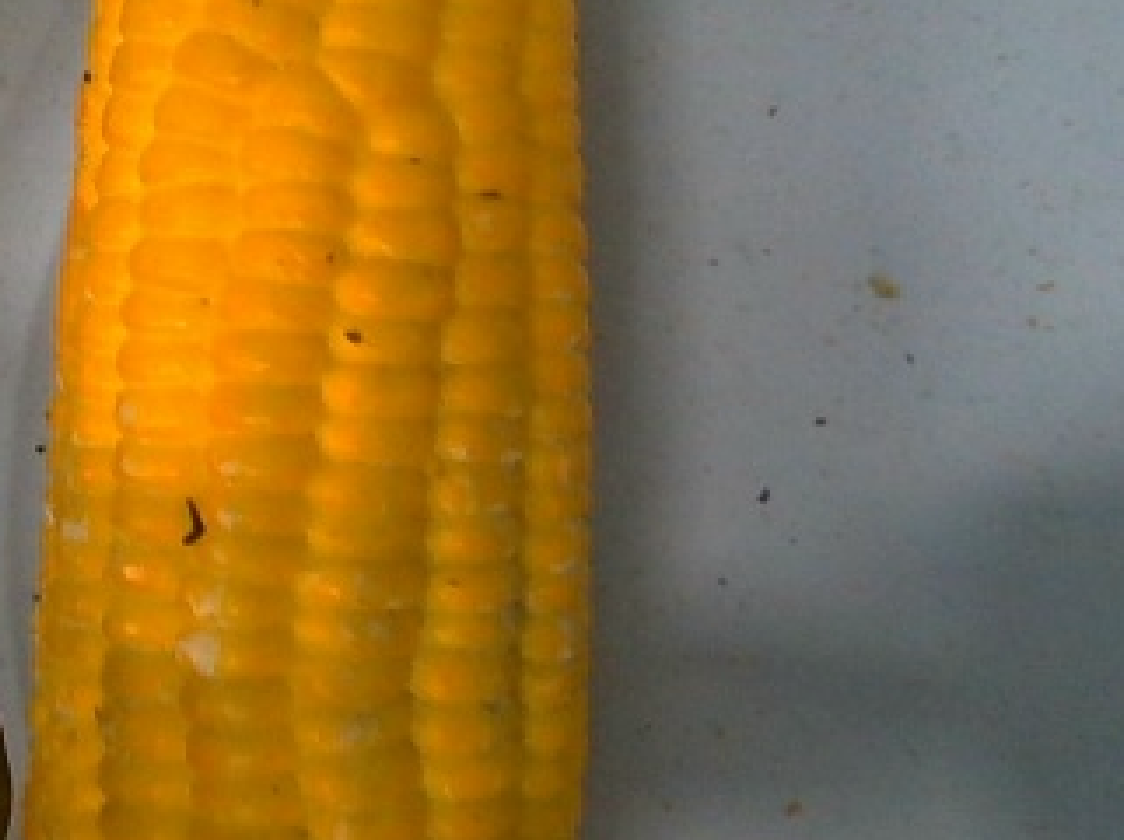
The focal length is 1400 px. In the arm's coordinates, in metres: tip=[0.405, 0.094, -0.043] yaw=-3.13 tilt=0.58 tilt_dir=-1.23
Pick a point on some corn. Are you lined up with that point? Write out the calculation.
Corn: at (309, 635)
Going straight down, the gripper lands at: (560, 716)
Error right in the picture ≈ -0.018 m
Error up in the picture ≈ 0.006 m
Picture right, in the arm's axes = (cos(yaw), sin(yaw)) = (cos(-3.13), sin(-3.13)) = (-1.000, -0.012)
Picture up, in the arm's axes = (-sin(yaw), cos(yaw)) = (0.012, -1.000)
Move = error right * picture right + error up * picture up = -0.018 * (-1.000, -0.012) + 0.006 * (0.012, -1.000) = (0.018, -0.006) m
Goal = tip + move = (0.405, 0.094) + (0.018, -0.006) = (0.423, 0.088) m
Length of the move = sqrt(0.018^2 + (-0.006)^2) = 0.019 m
Lined up (within 0.02 m)? 0.019 < 0.02, so yes
